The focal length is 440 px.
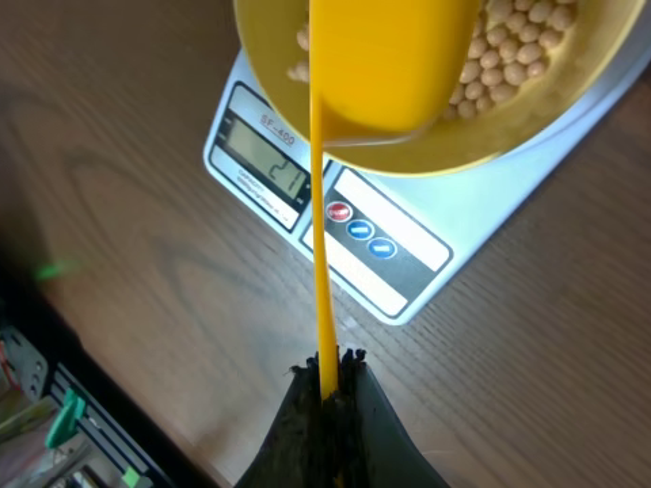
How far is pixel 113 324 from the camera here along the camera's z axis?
371 millimetres

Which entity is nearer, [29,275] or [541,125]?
[541,125]

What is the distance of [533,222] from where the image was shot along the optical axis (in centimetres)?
20.4

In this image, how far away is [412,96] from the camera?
106mm

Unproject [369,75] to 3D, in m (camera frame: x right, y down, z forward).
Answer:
(0.010, -0.040, 0.103)

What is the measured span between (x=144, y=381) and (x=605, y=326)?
0.341 metres

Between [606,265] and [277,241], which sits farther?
[277,241]

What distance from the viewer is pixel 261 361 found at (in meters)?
0.306

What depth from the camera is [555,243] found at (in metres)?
0.202

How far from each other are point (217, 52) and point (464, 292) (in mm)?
192

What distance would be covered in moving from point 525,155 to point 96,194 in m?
0.299

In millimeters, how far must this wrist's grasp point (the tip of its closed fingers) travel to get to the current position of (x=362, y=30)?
83

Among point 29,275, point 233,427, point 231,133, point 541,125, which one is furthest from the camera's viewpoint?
point 29,275

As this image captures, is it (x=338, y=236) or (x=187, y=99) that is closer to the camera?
(x=338, y=236)

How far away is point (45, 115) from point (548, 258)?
1.184 feet

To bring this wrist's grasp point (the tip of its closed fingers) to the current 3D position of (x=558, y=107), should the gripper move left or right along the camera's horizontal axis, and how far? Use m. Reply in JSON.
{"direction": "right", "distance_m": 0.063}

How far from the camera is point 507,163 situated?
180 mm

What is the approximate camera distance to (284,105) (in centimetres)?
15.3

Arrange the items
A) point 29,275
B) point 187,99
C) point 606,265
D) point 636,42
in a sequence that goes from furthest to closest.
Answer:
point 29,275
point 187,99
point 606,265
point 636,42

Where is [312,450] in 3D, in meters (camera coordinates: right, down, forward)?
(-0.002, 0.030, 0.063)

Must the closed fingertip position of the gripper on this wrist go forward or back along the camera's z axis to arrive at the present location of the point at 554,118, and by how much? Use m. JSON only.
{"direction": "forward", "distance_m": 0.020}

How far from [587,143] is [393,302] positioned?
0.114 meters

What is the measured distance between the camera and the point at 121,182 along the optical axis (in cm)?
31.7

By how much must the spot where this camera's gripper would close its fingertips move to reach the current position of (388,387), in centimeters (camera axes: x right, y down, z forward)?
(3.9, 5.2, 17.1)

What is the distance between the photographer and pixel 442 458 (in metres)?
0.263

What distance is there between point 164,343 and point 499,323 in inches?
9.91

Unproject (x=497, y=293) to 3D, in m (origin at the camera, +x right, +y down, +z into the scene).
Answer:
(0.086, 0.025, 0.221)
